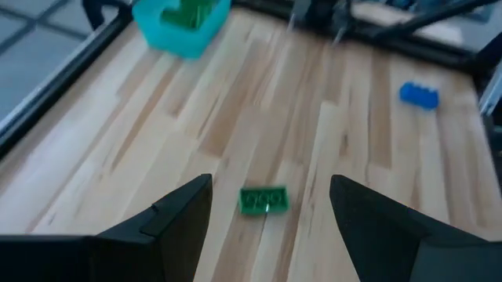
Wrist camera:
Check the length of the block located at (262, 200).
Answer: Somewhere around 6.7 centimetres.
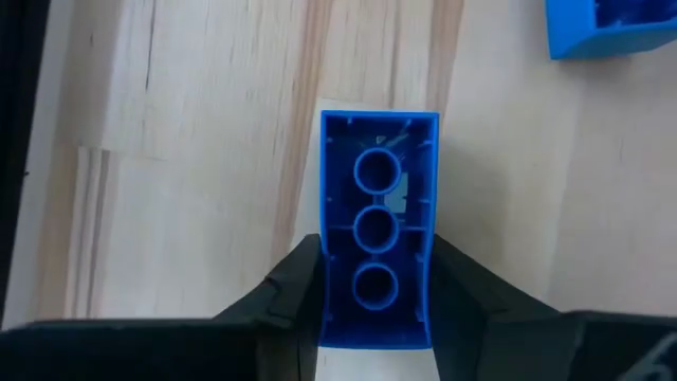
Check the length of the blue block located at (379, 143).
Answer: Somewhere around 6.1 centimetres.
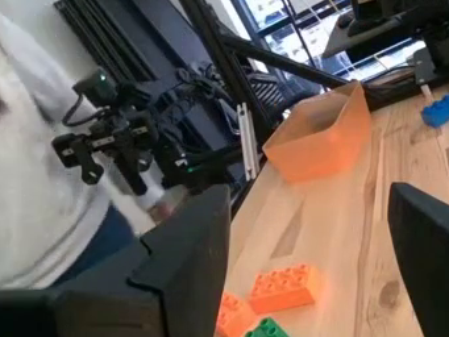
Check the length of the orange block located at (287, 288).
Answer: Somewhere around 6.8 centimetres.
